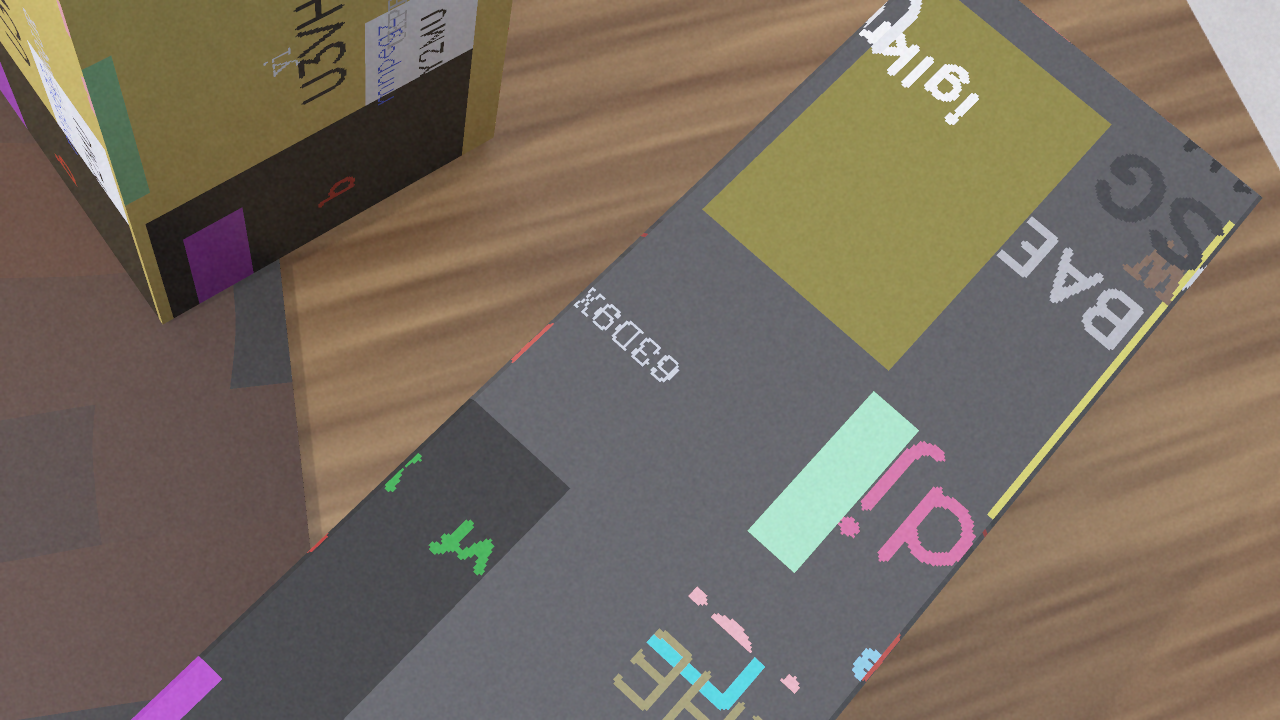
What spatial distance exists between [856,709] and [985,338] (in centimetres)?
8.1

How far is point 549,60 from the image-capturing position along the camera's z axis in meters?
0.319

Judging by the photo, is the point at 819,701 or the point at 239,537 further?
the point at 239,537

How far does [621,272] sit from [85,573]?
0.111m

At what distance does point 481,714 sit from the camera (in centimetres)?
20.0

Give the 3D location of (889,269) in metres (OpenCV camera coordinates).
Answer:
(0.038, -0.014, 0.235)

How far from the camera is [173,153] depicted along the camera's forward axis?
9.26 inches

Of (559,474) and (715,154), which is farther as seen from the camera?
(715,154)

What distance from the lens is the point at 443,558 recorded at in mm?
207

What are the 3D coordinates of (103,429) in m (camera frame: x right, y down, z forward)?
(-0.095, 0.012, 0.273)

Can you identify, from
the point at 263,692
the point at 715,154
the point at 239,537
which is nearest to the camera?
the point at 263,692

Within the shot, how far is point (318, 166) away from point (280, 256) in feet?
0.090

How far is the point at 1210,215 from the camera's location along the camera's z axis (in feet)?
0.814

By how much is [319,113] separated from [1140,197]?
0.441 feet

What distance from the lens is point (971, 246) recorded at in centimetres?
23.9

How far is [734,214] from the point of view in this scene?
23.4 centimetres

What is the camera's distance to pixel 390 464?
281 mm

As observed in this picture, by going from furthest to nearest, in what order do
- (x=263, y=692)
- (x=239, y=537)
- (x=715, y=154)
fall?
(x=715, y=154)
(x=239, y=537)
(x=263, y=692)

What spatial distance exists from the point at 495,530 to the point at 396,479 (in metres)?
0.015

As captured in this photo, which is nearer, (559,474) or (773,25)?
(559,474)

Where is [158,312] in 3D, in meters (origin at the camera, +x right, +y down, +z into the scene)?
(-0.087, -0.009, 0.277)

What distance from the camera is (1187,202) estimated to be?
248 millimetres

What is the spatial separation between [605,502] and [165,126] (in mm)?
86
